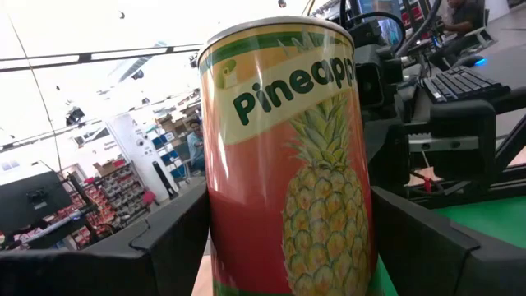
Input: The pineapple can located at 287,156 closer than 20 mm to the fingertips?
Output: No.
